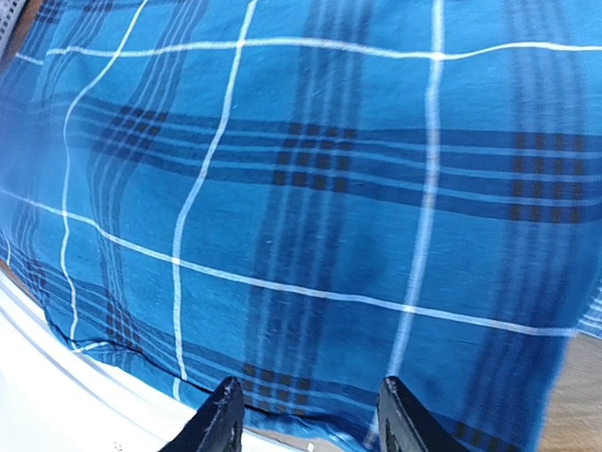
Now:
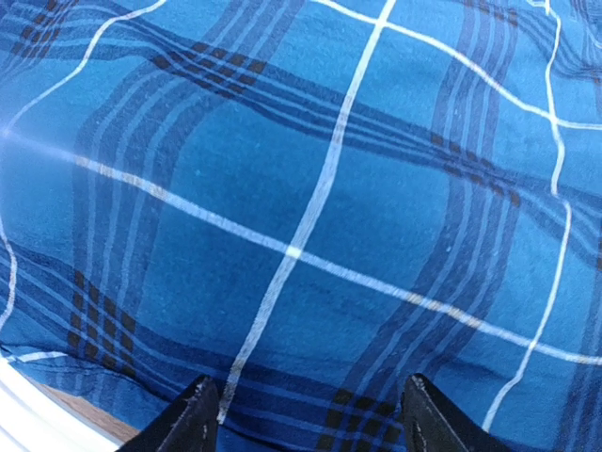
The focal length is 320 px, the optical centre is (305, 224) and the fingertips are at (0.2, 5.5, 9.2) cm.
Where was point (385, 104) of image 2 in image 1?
[251, 112]
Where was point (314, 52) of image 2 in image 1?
[199, 90]
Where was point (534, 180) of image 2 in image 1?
[406, 133]
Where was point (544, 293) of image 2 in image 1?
[401, 257]
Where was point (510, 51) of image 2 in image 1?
[368, 7]
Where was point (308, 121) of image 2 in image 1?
[189, 156]
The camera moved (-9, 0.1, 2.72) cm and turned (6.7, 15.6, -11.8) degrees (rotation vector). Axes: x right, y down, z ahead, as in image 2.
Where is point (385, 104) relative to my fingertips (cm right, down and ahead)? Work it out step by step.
In image 1: (251, 112)
Lens distortion: small
With the camera's turn undone = (251, 112) rotated by (-6.7, -15.6, 11.8) degrees = (181, 128)
Disparity in x = 181 - 385 = -204 px
Pixels from centre = 181 - 305 = -124 px
Depth = (focal length * move right - pixels from centre * move ahead) / disparity = (320 * (-9) - (-124) * 2.72) / (-204) = (-2880 - (-337.28)) / (-204) = -2542.72 / (-204) = 12.5 cm
Right of the camera: about 3.3 cm
Down from the camera: about -5.0 cm
Offset = (right, down, depth) - fingertips = (3.3, -5.0, 12.5) - (0.2, 5.5, 9.2) = (3.1, -10.5, 3.3) cm
Between the fingers? no
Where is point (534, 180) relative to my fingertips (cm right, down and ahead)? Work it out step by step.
In image 1: (406, 133)
Lens distortion: too large to triangulate
Estimated depth: about 11.3 cm
Right of the camera: about 9.9 cm
Down from the camera: about -1.9 cm
Offset = (right, down, depth) - fingertips = (9.9, -1.9, 11.3) - (0.2, 5.5, 9.2) = (9.7, -7.4, 2.1) cm
Between the fingers? no
